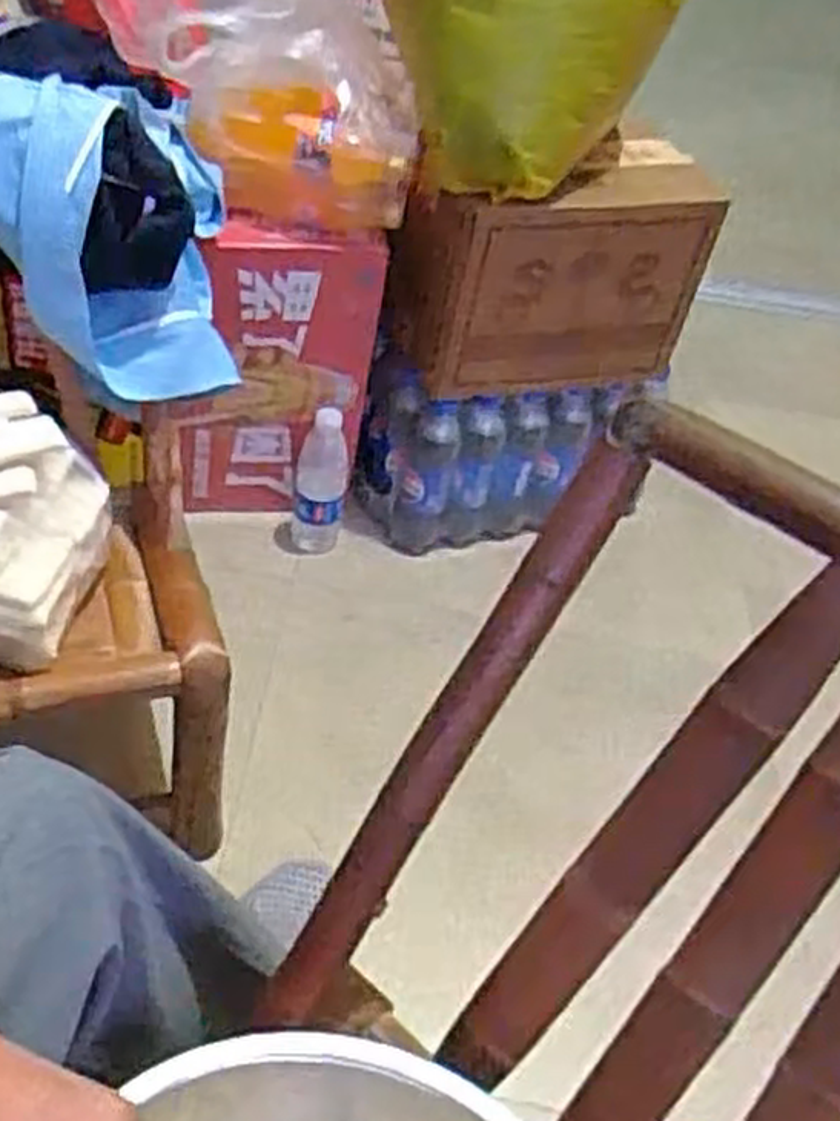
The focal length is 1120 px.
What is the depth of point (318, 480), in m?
1.40
